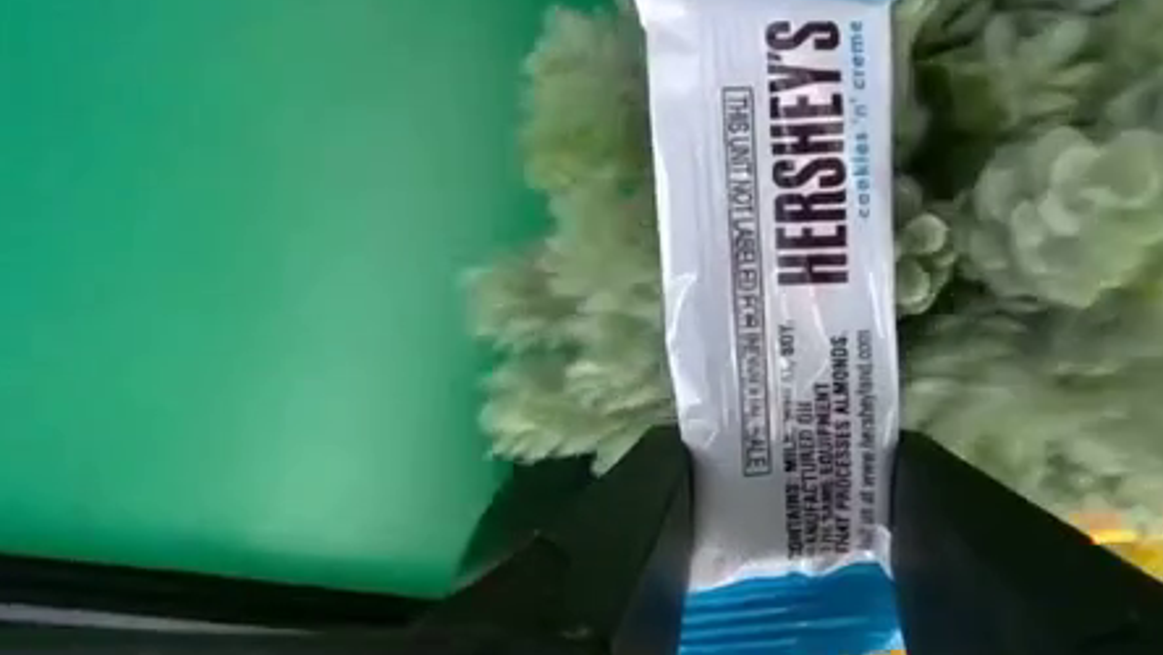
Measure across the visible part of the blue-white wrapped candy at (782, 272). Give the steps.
Actual size ≈ 2.6 cm
Opposite edges: (661, 272), (894, 272)
Apparent size = 894 − 661 = 233 px
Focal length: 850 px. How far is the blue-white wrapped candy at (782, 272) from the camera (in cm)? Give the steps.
Distance from the camera = focal length × actual size ÷ apparent size = 850 × 2.6 ÷ 233 = 9.5 cm
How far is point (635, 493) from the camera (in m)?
0.086
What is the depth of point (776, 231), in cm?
9.4
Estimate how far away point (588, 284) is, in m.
0.120
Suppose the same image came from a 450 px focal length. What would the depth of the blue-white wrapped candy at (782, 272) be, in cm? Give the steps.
Distance from the camera = focal length × actual size ÷ apparent size = 450 × 2.6 ÷ 233 = 5.0 cm
